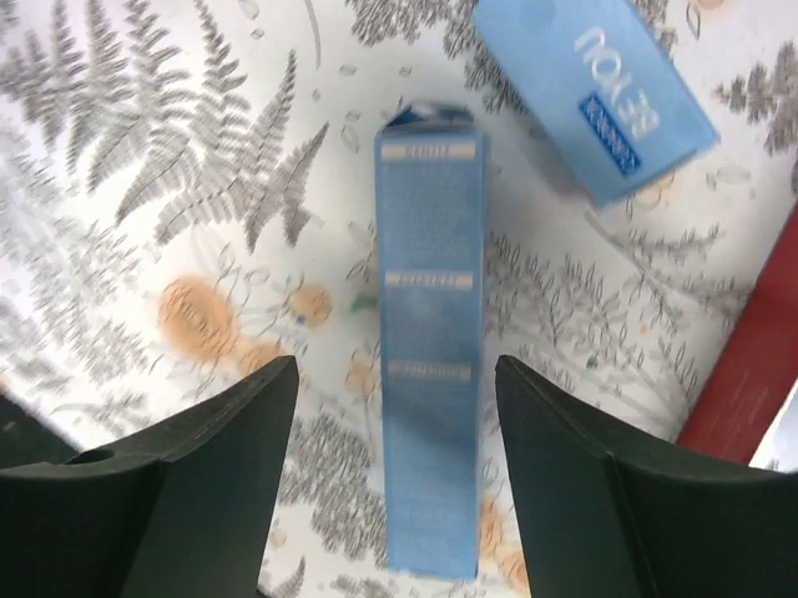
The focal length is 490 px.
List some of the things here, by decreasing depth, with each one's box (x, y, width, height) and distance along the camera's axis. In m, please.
- dark red book: [678, 207, 120, 258]; 0.146 m
- blue box: [375, 103, 114, 476]; 0.136 m
- blue box: [473, 0, 245, 207]; 0.122 m

